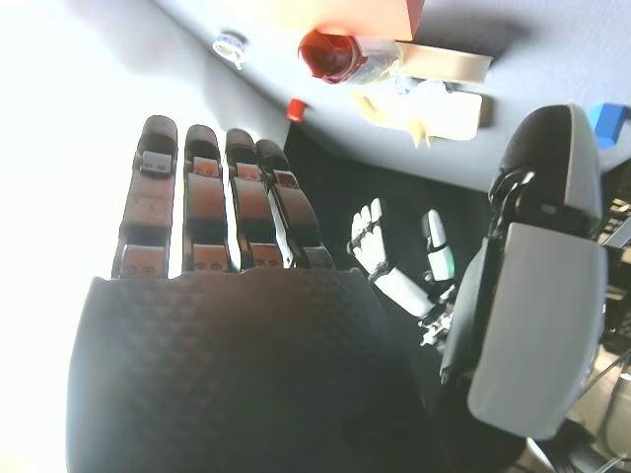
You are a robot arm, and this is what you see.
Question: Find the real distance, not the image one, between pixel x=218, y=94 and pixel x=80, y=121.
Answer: Estimated: 233 millimetres.

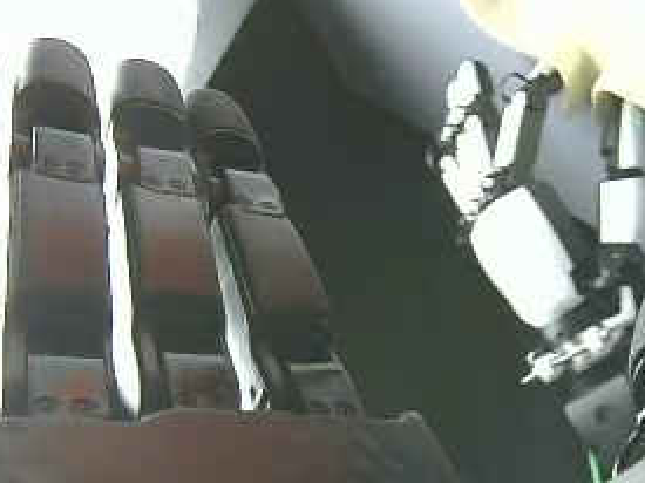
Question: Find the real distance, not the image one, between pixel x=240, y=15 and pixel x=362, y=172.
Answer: Estimated: 263 millimetres.

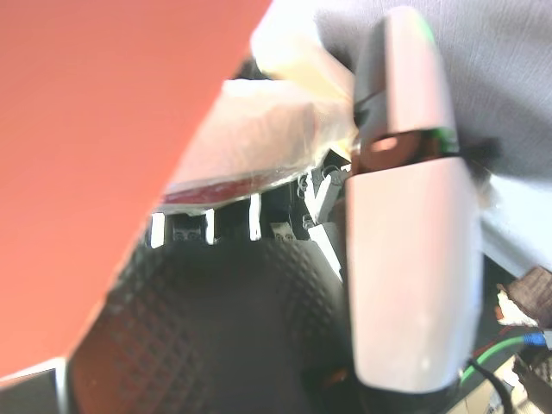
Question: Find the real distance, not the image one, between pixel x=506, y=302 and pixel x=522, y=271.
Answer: Estimated: 98 millimetres.

